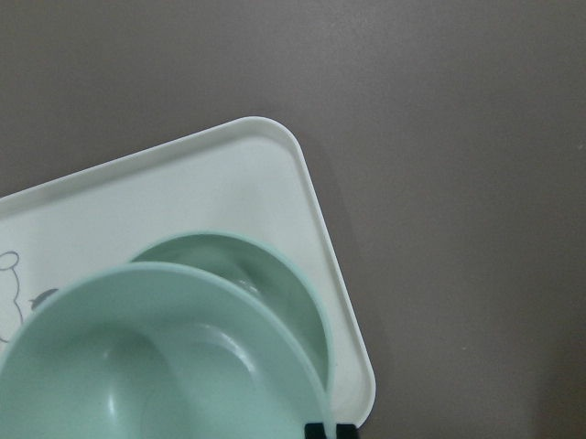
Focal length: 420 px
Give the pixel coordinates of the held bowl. <138, 366>
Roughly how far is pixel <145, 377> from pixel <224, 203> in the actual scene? ~5.0 inches
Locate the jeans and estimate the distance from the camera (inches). Jeans not visible
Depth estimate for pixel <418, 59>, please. ~11.6 inches
